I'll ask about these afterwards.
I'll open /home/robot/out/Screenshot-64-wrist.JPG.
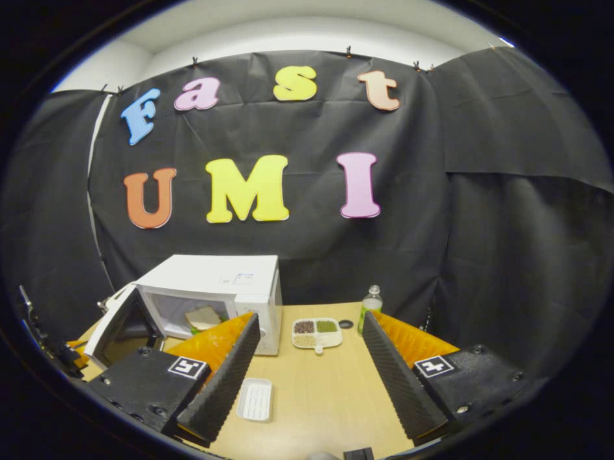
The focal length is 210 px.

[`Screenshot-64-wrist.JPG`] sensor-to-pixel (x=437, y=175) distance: 80.6 centimeters
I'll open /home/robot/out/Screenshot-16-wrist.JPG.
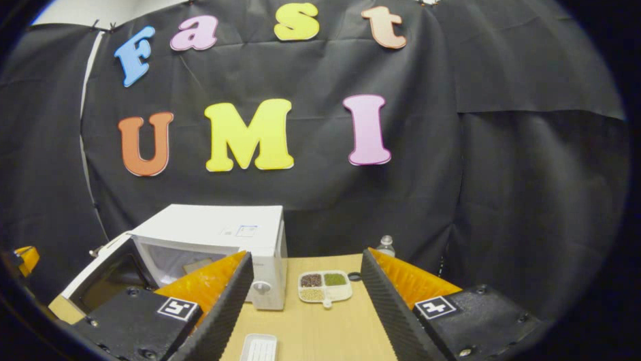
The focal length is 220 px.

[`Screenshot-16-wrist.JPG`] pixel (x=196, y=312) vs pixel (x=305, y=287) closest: Pixel (x=196, y=312)
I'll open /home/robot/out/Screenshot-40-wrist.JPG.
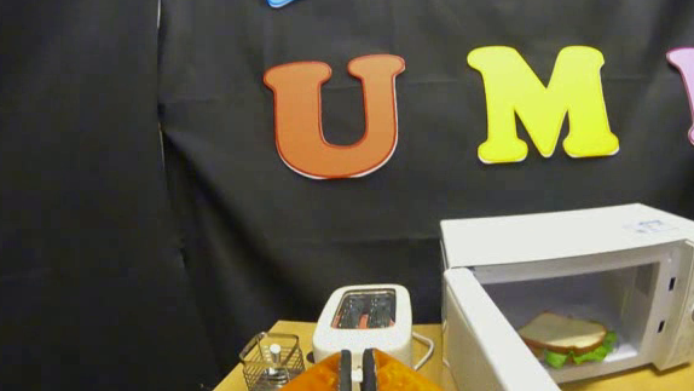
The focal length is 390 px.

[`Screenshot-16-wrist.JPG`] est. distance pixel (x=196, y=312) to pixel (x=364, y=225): 89.0 centimeters
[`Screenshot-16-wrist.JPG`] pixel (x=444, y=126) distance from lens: 82.2 centimeters
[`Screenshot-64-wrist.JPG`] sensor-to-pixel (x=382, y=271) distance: 90.1 centimeters
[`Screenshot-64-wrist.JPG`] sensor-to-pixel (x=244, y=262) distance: 68.4 centimeters
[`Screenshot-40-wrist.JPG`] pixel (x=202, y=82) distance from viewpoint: 77.2 centimeters
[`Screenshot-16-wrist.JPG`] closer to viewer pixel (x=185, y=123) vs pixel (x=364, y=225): Pixel (x=185, y=123)
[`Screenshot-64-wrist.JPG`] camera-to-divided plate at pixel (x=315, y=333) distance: 60.1 centimeters
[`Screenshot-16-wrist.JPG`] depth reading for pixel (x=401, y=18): 71.1 centimeters
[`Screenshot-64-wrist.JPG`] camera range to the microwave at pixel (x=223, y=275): 56.3 centimeters
